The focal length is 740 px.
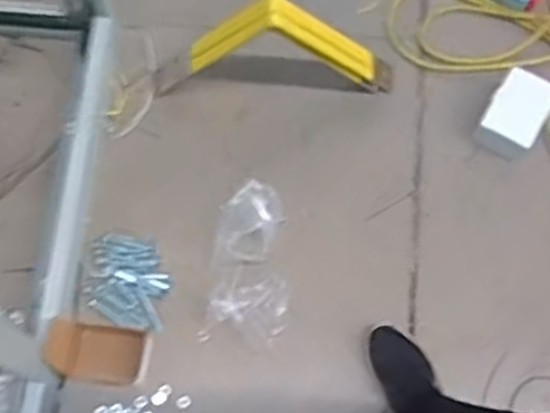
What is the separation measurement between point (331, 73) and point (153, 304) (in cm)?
55.0

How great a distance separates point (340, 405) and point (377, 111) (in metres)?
0.591

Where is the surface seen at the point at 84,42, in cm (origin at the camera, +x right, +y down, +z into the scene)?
(-36.9, -31.1, 146.2)

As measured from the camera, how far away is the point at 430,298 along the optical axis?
4.478 ft

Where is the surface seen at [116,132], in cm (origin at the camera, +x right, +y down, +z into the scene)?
(-30.8, -14.1, 145.2)

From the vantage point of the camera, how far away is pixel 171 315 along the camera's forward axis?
1.303m

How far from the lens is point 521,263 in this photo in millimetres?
1404

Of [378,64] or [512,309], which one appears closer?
[512,309]

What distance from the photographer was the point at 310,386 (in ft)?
4.193

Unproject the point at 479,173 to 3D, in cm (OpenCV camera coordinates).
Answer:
(39.2, -5.9, 147.7)

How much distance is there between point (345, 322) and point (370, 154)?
349mm

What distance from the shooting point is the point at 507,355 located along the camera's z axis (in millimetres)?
1330

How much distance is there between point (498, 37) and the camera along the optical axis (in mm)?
1615

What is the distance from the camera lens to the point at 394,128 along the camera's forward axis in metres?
1.504

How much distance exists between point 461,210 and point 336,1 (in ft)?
1.707

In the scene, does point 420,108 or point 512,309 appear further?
point 420,108

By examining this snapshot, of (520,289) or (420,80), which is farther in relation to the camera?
(420,80)

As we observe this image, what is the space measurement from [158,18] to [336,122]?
492mm

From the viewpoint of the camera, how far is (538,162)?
1.487 m

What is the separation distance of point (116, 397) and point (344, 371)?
0.403 meters

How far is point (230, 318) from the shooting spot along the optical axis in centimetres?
128.7
